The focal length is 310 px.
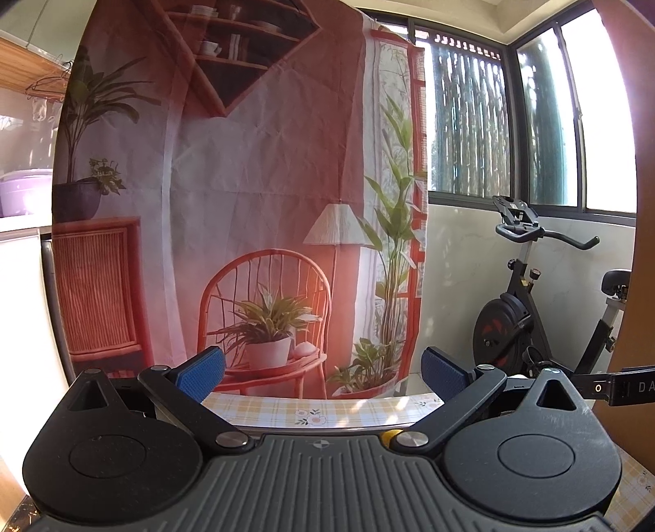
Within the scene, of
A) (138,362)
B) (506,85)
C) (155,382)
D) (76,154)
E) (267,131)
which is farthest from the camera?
(506,85)

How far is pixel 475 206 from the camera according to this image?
5.157ft

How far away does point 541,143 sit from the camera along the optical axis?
1.442 meters

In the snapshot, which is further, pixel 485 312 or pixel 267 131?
pixel 485 312

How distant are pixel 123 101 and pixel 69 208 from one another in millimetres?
256

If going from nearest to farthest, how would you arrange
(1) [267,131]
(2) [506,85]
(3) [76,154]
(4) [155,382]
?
(4) [155,382] < (3) [76,154] < (1) [267,131] < (2) [506,85]

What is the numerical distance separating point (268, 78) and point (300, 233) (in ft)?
1.430

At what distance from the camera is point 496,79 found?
1522 mm

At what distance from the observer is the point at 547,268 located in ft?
4.268

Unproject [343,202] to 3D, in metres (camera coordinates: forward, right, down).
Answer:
(0.898, 0.065, -0.223)

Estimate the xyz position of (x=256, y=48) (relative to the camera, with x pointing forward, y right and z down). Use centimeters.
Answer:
(62.6, -16.9, -59.9)

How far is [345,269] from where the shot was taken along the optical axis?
958mm

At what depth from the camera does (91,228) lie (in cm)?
50.1

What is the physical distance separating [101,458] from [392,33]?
135.8 centimetres

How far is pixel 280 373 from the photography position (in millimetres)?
873

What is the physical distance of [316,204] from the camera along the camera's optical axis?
83.8 cm

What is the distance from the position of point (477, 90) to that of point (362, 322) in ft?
5.617

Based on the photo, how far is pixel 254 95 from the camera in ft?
2.174

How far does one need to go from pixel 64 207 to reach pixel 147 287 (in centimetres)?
26.6

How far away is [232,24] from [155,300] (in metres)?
0.725

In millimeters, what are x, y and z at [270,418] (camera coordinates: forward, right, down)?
(589, -106, 295)

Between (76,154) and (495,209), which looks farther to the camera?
(495,209)

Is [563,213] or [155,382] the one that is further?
[563,213]
